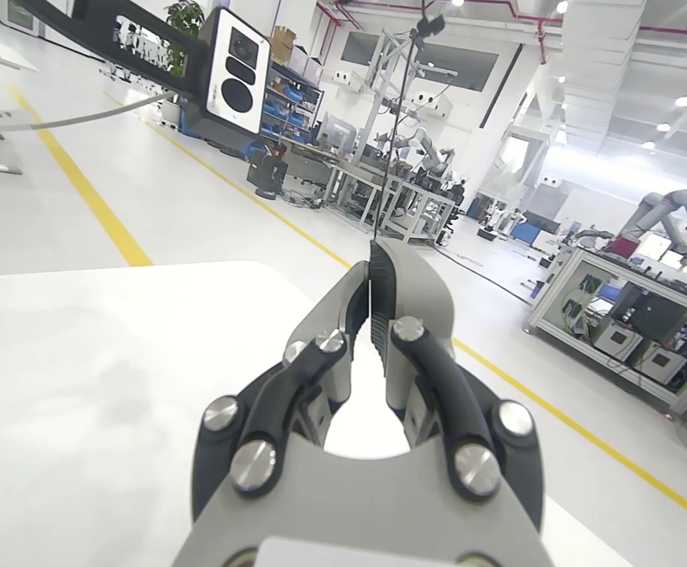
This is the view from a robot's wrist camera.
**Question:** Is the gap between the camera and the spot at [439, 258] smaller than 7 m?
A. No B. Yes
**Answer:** B

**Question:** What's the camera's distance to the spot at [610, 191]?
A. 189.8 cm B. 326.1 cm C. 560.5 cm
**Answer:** C

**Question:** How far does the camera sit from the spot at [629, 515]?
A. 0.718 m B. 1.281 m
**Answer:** B

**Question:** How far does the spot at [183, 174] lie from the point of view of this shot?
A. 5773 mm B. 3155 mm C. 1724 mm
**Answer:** B

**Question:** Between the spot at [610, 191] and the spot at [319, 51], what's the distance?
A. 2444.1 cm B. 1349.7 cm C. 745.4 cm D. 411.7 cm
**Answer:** C

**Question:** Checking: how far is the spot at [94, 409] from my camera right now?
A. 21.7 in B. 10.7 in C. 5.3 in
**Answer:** B

